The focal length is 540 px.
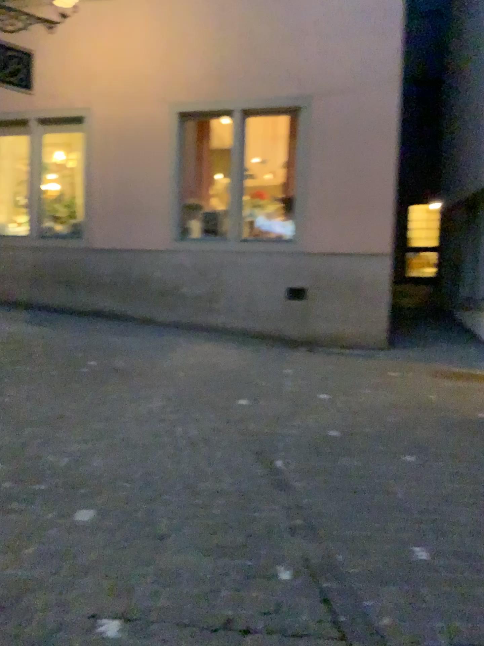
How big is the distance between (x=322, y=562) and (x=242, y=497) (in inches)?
26.2

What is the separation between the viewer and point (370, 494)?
2.97m

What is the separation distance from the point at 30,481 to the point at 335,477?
170 cm

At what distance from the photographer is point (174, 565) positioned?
2.20 m

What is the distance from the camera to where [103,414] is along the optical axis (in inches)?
157

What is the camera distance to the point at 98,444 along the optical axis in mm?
3393

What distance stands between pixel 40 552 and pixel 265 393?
286 cm

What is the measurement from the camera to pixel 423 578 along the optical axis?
2.22 metres

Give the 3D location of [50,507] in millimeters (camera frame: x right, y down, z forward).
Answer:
(-917, 919, 2592)

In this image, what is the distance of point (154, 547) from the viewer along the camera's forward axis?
232 cm

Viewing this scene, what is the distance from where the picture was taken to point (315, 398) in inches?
188

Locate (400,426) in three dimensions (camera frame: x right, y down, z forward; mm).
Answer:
(1219, 842, 4109)

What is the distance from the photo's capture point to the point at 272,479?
10.2ft

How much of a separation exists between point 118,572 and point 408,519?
144cm

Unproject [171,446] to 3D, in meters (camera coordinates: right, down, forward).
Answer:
(-0.45, 0.84, 3.47)

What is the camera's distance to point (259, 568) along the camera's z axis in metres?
2.24
